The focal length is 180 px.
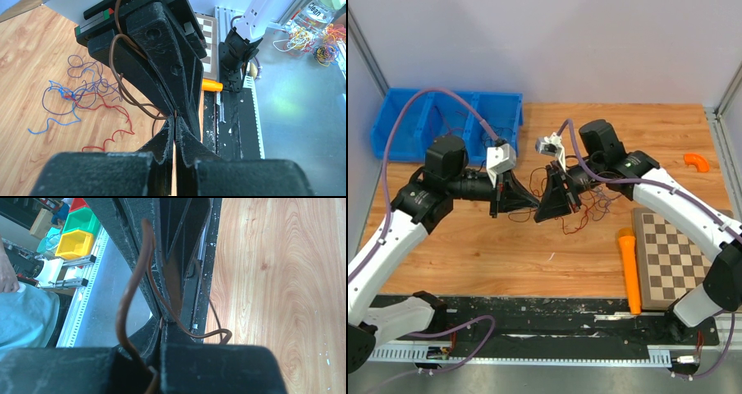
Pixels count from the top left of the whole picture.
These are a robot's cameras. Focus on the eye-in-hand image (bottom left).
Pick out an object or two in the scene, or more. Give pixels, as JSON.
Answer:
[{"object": "brown cable", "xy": [136, 274]}]

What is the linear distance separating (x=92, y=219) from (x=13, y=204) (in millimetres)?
3901

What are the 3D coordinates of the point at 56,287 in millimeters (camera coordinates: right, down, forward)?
(-558, -40, 865)

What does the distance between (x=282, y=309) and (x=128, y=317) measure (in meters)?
0.401

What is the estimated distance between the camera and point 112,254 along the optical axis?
0.728 m

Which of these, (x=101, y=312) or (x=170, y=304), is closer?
(x=170, y=304)

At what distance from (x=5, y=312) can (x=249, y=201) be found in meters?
1.021

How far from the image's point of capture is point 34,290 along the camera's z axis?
0.910 metres

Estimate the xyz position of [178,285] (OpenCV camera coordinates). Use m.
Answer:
(0.003, -0.006, 0.112)

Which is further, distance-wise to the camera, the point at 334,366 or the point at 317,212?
the point at 317,212

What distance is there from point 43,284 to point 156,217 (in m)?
1.064

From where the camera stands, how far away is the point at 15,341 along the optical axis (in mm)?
809

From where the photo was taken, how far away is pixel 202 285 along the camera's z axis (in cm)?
46.2

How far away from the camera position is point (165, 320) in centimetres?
11.5

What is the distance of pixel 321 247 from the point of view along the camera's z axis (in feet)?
1.134

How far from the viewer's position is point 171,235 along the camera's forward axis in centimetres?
9.8

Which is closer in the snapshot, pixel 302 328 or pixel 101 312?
pixel 302 328

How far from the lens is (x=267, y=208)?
43.3cm
